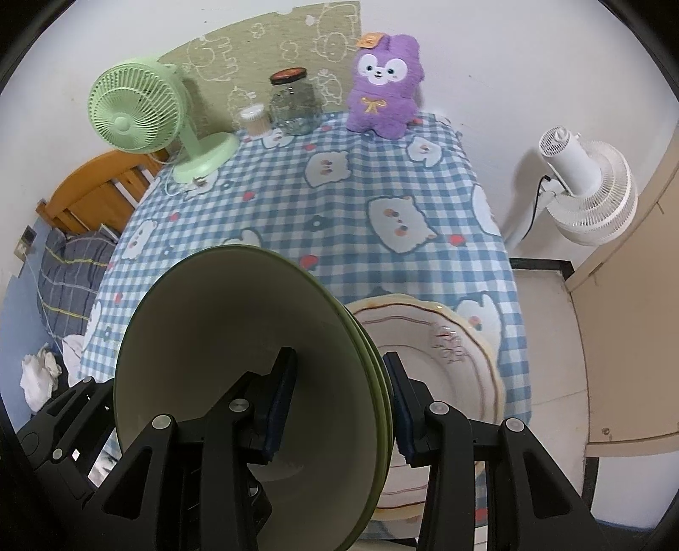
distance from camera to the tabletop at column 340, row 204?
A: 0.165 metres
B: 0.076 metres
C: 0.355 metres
C
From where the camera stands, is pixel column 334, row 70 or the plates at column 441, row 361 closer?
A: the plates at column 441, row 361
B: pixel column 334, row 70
A
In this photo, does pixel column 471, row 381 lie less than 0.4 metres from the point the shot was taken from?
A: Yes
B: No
A
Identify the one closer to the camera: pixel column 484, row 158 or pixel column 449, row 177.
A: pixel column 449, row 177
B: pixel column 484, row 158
A
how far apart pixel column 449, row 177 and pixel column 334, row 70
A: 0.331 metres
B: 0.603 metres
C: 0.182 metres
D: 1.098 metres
A
